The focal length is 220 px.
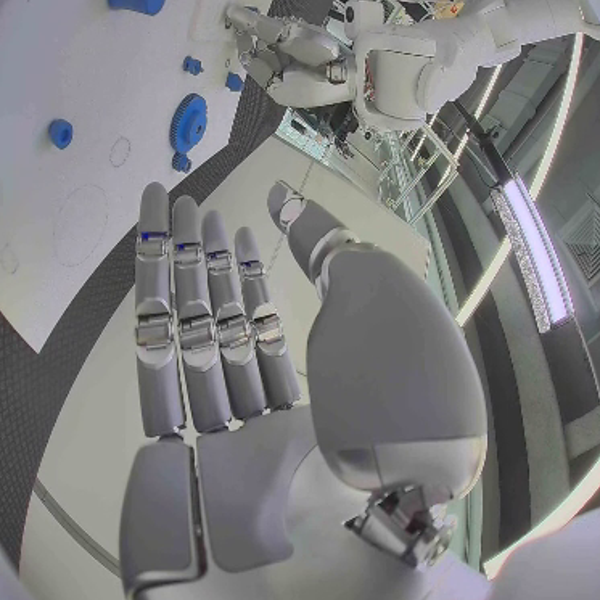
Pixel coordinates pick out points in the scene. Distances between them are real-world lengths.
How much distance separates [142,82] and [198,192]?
272 mm

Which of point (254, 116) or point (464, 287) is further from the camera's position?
point (464, 287)

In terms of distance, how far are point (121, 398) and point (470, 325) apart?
293.0cm

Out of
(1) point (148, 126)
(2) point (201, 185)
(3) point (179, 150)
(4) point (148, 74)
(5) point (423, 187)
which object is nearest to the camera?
(4) point (148, 74)

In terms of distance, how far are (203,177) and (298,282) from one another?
985mm

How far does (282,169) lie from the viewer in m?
1.34

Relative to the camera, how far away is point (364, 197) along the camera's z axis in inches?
55.03

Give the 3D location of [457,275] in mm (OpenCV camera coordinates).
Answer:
(1790, -193, 2081)

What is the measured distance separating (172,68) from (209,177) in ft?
0.87

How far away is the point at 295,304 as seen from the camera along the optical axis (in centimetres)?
133.6

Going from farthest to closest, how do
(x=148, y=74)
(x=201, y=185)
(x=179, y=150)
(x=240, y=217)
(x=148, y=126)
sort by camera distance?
(x=240, y=217)
(x=201, y=185)
(x=179, y=150)
(x=148, y=126)
(x=148, y=74)

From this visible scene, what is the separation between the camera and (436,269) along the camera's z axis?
224.9 centimetres

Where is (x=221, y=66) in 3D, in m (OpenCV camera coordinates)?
(-0.110, -0.249, 0.215)

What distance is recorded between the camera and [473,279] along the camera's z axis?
6.462ft

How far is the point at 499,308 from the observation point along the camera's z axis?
175.5cm

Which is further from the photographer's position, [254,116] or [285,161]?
[285,161]

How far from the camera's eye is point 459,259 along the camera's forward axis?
2.22 m

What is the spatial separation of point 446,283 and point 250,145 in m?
2.35

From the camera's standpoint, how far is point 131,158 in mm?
161

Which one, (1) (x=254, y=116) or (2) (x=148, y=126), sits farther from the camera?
(1) (x=254, y=116)

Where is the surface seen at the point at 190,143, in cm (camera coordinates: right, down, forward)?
(-14.2, -15.8, 23.1)

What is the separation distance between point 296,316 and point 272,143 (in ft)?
3.09

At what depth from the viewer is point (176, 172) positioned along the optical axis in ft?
0.87
